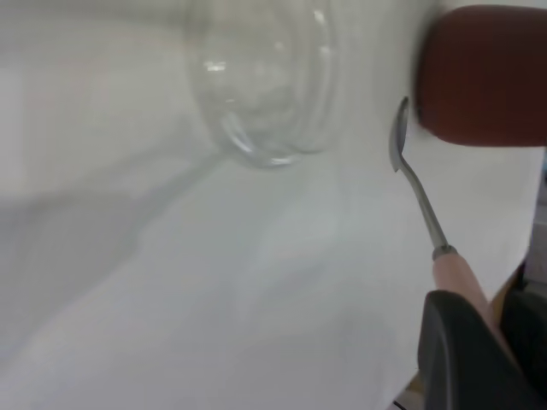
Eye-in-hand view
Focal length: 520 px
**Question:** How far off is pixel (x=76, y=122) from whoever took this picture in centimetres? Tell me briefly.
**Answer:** The distance between the lens and pixel (x=76, y=122) is 16.3 centimeters.

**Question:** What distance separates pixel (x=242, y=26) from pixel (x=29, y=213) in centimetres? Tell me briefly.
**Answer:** The actual distance between pixel (x=242, y=26) and pixel (x=29, y=213) is close to 11.2 centimeters.

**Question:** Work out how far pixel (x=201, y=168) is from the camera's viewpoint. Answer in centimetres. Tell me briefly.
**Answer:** Pixel (x=201, y=168) appears at a camera distance of 21.0 centimeters.

